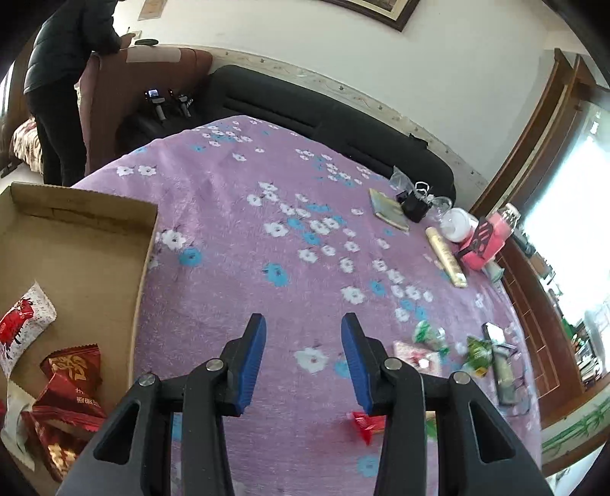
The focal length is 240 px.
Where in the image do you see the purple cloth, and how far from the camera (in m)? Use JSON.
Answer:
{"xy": [244, 237], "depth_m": 0.243}

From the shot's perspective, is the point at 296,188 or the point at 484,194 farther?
the point at 484,194

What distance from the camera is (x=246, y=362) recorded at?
7.9cm

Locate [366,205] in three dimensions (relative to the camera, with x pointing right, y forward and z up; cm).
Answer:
(12.0, 43.2, 10.0)

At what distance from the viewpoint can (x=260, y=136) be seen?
1.552 ft

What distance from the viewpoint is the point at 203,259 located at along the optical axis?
202mm

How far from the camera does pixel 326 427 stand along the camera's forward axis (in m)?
0.141

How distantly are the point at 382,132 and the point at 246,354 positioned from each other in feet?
5.003

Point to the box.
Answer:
[76, 244]

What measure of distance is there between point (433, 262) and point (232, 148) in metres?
0.423

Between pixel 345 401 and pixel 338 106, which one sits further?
pixel 338 106

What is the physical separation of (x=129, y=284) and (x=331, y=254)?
0.219 metres

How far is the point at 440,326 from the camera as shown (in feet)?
0.898

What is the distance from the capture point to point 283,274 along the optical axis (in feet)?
0.757

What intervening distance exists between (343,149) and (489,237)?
1.080m

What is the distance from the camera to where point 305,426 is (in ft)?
0.450

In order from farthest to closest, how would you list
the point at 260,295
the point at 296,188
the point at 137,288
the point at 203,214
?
1. the point at 296,188
2. the point at 203,214
3. the point at 260,295
4. the point at 137,288

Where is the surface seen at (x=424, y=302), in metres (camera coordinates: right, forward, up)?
(0.170, 0.295, -0.062)

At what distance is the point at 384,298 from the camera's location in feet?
0.873
